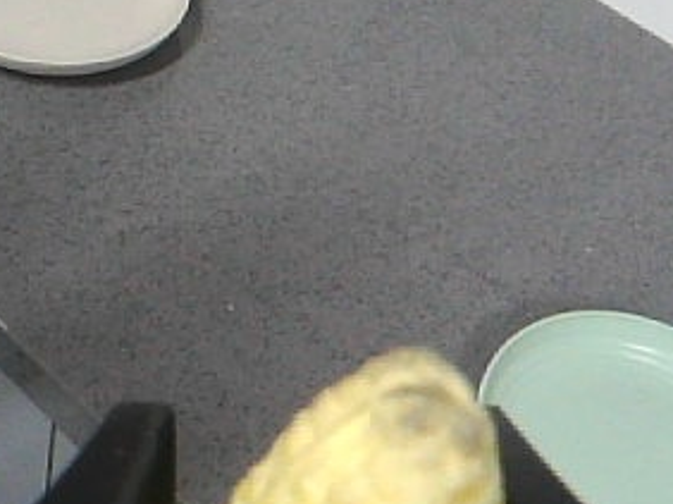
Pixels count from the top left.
Question: How far does the point at (254, 101) lie from the point of view of this shot (inches)?
Answer: 32.0

Question: Tell me how far into the scene the point at (383, 404) sits, measured from the camera. Report lengths in inches.
Answer: 4.0

Question: I want to know how far the point at (118, 354) is from the point at (254, 101). Report lengths in inches.
Answer: 9.3

Question: From this vantage point, how far off is the point at (423, 333) (inches)?
Answer: 27.8

Question: How far does the camera sit from the point at (583, 316) (inches)?
Answer: 27.9

